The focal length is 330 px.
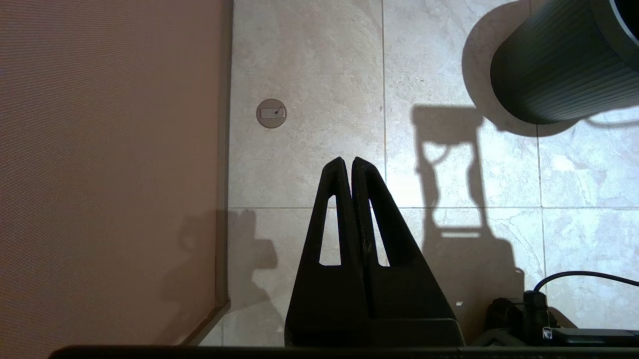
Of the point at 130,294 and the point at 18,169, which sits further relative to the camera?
the point at 130,294

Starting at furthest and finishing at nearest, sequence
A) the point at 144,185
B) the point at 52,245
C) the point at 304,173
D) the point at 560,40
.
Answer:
the point at 304,173, the point at 560,40, the point at 144,185, the point at 52,245

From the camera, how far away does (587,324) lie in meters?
0.613

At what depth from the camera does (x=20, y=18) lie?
0.211 meters

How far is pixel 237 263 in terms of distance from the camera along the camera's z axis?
613 millimetres

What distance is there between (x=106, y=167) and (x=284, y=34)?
0.473 metres

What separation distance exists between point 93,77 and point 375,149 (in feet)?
1.551

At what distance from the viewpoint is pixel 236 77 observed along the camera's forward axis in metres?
0.641

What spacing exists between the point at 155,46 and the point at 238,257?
0.384m

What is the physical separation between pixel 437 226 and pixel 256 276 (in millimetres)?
357

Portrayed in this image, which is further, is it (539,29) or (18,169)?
(539,29)

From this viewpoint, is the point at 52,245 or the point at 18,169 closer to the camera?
the point at 18,169

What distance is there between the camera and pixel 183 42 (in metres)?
0.437

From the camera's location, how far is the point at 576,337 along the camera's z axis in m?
0.381

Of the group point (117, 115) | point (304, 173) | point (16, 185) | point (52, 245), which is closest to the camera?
point (16, 185)

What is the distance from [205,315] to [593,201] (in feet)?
2.471

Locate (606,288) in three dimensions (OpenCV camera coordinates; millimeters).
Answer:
(557, 203, 618)

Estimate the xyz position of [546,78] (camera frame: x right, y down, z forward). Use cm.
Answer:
(36.1, -16.5, 50.5)

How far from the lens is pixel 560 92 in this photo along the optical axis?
0.507 metres

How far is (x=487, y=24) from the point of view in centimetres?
66.9

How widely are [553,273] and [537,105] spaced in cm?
32.2

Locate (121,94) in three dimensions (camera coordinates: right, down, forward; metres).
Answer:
(-0.187, -0.085, 0.312)

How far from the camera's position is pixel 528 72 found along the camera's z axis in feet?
1.759
